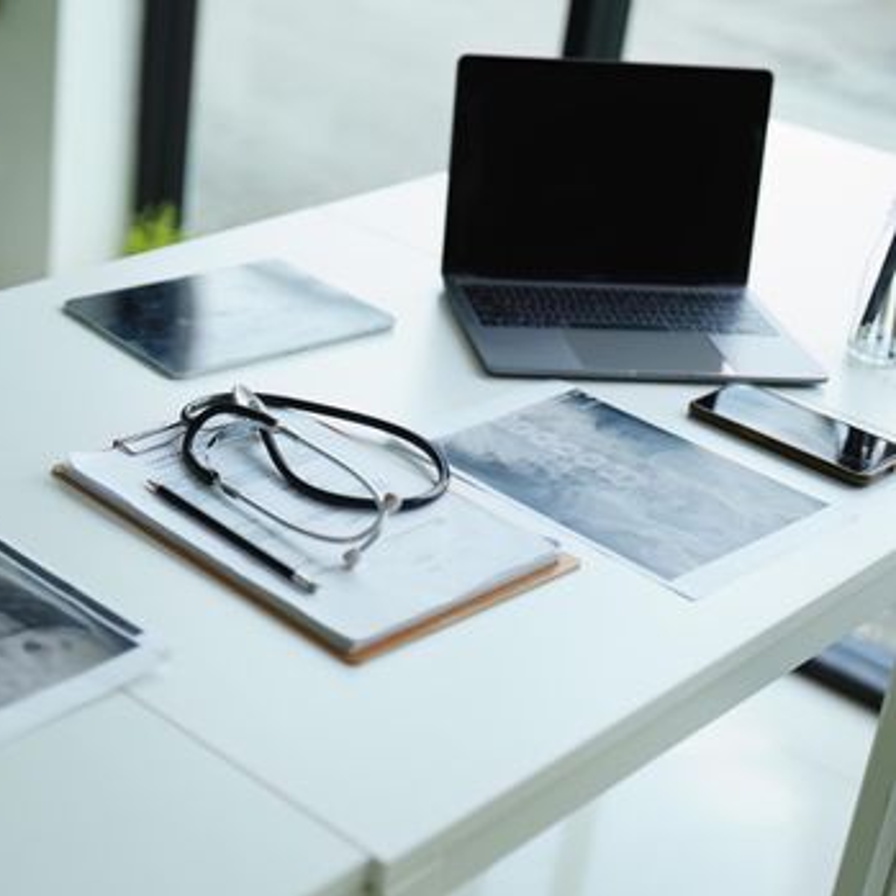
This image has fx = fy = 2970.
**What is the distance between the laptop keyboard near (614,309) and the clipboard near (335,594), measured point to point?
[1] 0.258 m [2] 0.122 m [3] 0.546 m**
3

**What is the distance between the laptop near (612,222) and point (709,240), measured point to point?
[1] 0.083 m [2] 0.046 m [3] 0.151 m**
1

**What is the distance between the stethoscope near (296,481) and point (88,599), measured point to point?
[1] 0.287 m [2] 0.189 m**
2

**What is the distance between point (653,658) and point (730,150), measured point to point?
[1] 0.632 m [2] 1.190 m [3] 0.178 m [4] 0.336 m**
1

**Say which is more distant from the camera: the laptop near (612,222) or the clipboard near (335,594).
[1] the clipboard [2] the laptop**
2

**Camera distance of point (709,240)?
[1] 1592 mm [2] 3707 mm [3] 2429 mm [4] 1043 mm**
3

